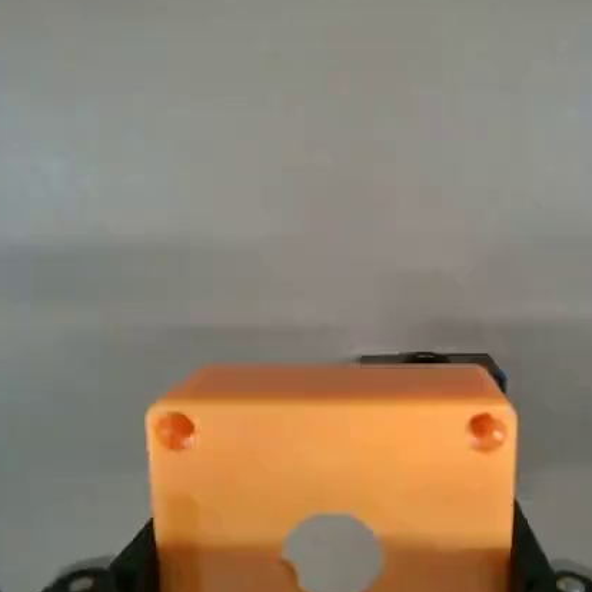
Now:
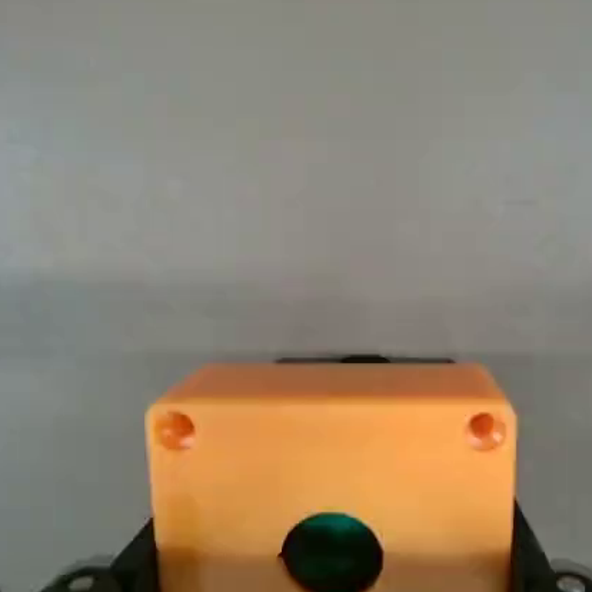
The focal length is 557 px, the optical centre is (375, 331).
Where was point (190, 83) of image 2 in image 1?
[300, 163]
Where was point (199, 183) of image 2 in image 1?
[307, 234]
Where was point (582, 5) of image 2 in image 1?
[582, 100]
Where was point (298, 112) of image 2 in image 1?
[378, 182]
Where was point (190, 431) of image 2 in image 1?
moved
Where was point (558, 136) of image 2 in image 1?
[564, 195]
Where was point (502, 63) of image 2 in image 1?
[524, 144]
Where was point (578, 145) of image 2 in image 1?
[579, 200]
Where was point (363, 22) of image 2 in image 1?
[424, 116]
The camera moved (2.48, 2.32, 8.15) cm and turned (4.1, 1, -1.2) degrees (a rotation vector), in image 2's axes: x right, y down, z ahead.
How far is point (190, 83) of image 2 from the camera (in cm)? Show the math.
Match in image 1: (300, 163)
Lens distortion: small
With the camera's turn undone = (300, 163) rotated by (-4.1, -1, 1.2) degrees = (295, 204)
Disparity in y = 204 - 83 = 121 px
Pixels from centre = 204 - 331 = -127 px
Depth = (focal length · move down - pixels from centre · move ahead) / disparity = (557 · 2.32 - (-127) · 8.15) / 121 = (1292.24 - (-1035.05)) / 121 = 2327.29 / 121 = 19.2 cm
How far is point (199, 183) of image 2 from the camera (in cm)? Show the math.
Match in image 1: (307, 234)
Lens distortion: small
With the camera's turn undone = (307, 234) rotated by (-4.1, -1, 1.2) degrees = (299, 273)
Disparity in x = 299 - 199 = 100 px
Pixels from centre = 299 - 375 = -76 px
Depth = (focal length · move right - pixels from centre · move ahead) / disparity = (557 · 2.48 - (-76) · 8.15) / 100 = (1381.36 - (-619.4)) / 100 = 2000.76 / 100 = 20.0 cm
